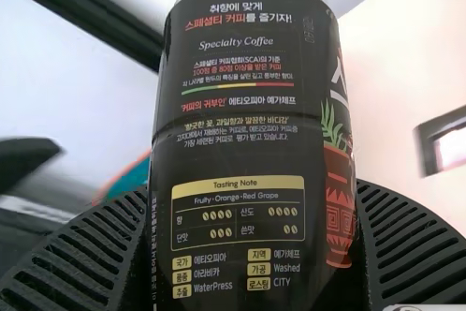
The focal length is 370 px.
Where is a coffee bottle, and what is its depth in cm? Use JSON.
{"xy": [254, 171], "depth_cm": 8.8}
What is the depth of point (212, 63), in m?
0.095
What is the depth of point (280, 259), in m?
0.084
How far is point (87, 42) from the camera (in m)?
0.574
